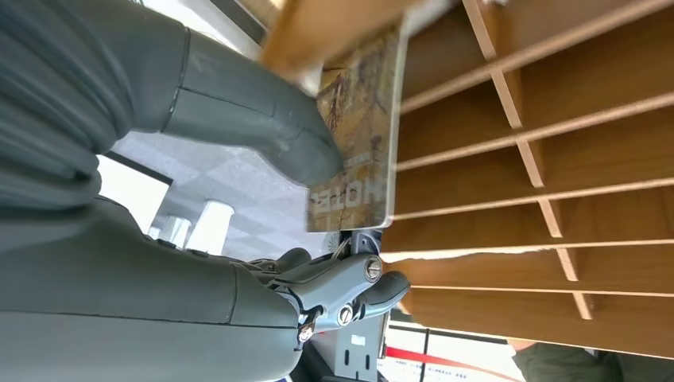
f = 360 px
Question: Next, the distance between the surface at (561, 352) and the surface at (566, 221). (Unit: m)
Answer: roughly 0.547 m

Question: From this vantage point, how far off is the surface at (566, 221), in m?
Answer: roughly 0.164 m

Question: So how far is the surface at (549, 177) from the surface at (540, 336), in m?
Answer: roughly 0.096 m

